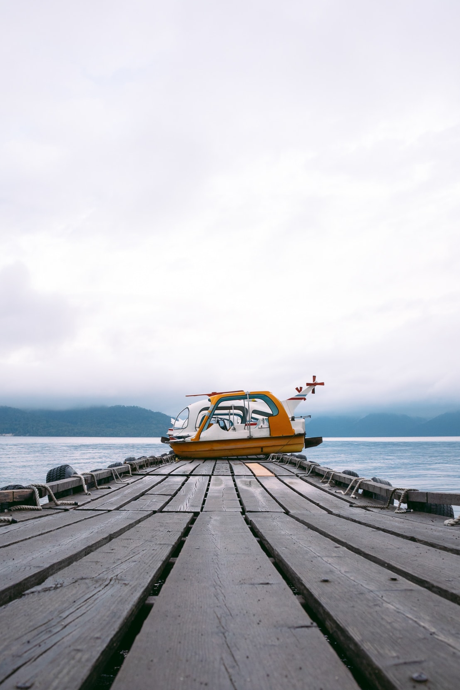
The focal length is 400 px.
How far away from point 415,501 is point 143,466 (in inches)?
282

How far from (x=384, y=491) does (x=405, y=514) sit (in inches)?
16.9

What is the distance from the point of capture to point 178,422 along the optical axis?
17891mm

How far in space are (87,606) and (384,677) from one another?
1.06 meters

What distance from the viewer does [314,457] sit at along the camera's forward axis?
4897 centimetres

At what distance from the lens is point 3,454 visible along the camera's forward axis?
52438mm

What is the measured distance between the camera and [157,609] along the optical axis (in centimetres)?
152

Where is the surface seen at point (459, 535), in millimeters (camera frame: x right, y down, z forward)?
(1741, 1465, 3025)

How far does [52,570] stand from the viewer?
1.96 metres

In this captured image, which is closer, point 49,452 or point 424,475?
point 424,475

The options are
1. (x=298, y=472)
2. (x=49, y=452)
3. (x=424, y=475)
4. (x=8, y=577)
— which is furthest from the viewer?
(x=49, y=452)

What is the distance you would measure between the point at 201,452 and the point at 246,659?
12.2 meters

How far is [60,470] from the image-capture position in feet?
19.7

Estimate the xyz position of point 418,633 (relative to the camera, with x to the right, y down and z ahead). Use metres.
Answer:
(0.62, 0.95, 1.30)

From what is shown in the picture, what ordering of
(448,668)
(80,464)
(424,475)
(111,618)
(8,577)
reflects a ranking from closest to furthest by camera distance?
(448,668) < (111,618) < (8,577) < (424,475) < (80,464)

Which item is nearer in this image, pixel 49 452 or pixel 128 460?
pixel 128 460

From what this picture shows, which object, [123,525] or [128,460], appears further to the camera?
[128,460]

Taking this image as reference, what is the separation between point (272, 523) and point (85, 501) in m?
2.48

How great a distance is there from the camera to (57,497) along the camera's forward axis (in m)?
4.81

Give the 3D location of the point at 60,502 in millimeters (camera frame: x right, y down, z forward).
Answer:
(-1907, 1808, 4491)

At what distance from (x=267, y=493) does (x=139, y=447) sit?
74.2 meters

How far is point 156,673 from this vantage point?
1.10 meters

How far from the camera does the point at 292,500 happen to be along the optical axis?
485 centimetres
